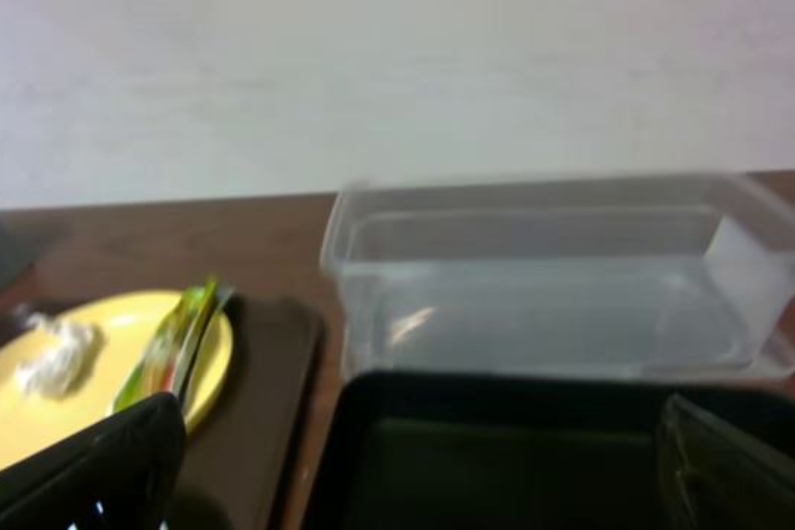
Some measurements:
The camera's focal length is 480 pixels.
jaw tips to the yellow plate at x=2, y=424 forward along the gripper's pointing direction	17 centimetres
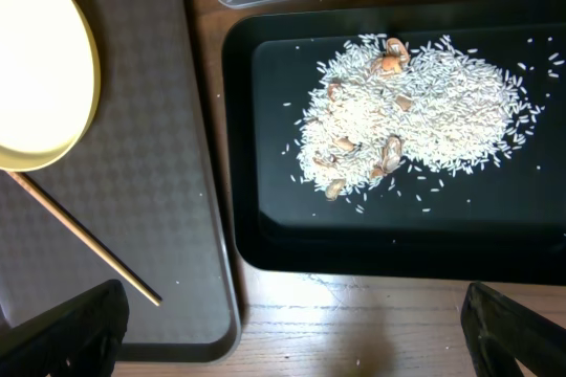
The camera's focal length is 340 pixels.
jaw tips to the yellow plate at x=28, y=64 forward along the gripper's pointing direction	24 centimetres
